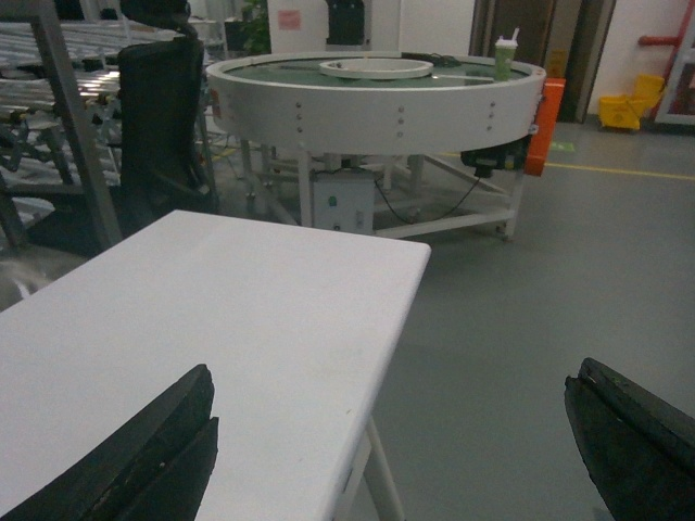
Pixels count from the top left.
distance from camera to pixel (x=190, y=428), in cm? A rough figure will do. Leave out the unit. 9
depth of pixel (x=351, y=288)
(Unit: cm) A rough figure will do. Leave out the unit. 61
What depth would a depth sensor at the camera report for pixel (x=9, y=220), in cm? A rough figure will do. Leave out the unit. 123
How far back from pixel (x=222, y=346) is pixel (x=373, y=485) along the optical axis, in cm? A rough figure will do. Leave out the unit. 41
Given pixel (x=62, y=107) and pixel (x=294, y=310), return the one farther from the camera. pixel (x=62, y=107)
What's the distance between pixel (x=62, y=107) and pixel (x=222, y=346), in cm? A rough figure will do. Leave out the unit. 80
